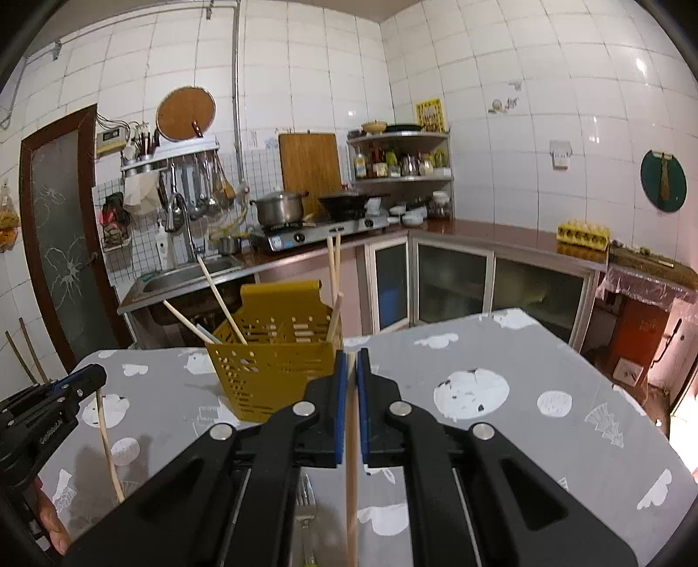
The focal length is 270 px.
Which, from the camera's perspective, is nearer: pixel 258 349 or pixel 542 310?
pixel 258 349

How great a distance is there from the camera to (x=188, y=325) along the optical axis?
258mm

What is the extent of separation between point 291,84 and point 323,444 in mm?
2019

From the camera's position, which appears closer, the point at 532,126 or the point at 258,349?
the point at 258,349

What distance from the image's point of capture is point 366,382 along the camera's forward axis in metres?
0.099

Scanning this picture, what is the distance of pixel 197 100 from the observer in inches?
43.88

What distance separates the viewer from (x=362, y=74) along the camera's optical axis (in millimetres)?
1707

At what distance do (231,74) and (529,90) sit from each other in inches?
73.58

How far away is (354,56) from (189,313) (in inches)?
87.67

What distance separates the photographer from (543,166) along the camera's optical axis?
1188 mm

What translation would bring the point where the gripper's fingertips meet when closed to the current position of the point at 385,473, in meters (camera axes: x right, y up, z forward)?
(0.037, -0.161, 0.102)

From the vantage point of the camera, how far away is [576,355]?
0.331m

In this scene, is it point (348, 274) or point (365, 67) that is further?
point (365, 67)

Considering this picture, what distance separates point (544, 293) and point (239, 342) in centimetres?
121.8

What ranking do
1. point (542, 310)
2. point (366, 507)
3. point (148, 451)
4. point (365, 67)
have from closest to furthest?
point (366, 507) → point (148, 451) → point (542, 310) → point (365, 67)

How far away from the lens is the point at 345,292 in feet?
4.761

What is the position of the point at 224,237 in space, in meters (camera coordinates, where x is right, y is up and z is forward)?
(-0.716, 0.279, 1.396)

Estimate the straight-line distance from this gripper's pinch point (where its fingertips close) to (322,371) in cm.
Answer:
15.5

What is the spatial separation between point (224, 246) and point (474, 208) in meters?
1.648

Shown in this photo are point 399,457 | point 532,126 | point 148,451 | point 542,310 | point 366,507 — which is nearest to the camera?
point 399,457

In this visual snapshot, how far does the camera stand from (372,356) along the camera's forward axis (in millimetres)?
429

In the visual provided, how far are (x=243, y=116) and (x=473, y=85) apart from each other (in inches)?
61.09

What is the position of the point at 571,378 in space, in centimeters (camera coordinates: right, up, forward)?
(34.2, -14.2, 29.1)

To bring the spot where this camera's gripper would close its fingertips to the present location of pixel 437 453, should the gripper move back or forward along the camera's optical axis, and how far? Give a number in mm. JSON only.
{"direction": "back", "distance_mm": 71}

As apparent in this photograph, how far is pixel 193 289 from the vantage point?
918mm

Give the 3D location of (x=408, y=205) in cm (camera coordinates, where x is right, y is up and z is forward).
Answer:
(46.3, 64.3, 202.8)

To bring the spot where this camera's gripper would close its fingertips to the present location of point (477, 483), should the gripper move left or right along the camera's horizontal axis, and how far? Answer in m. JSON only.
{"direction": "right", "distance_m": 0.033}
